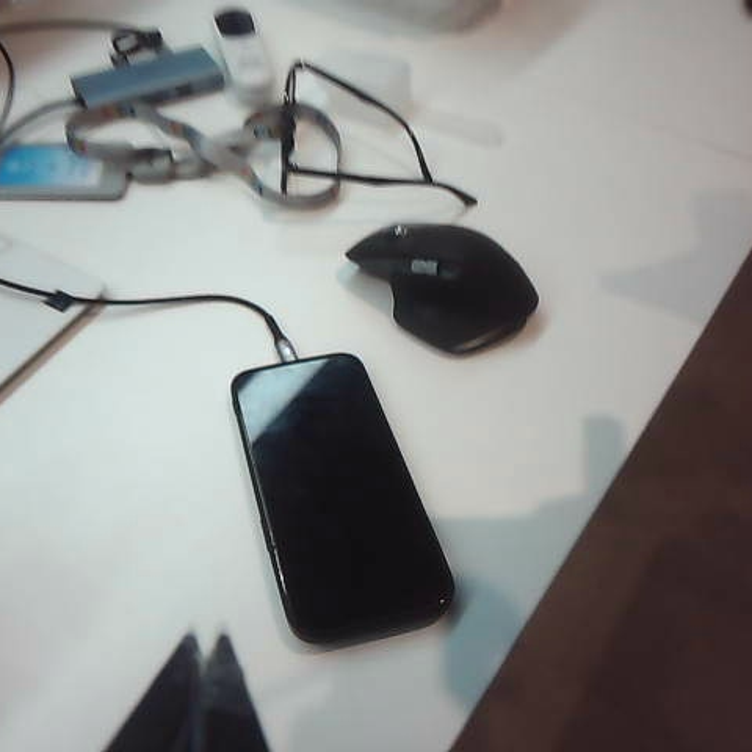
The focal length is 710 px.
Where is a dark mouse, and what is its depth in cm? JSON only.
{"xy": [462, 296], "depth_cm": 42.7}
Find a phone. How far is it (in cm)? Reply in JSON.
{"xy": [362, 572], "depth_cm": 34.3}
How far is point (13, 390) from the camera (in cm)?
42.8
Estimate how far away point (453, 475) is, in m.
0.387
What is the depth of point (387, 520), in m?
0.360
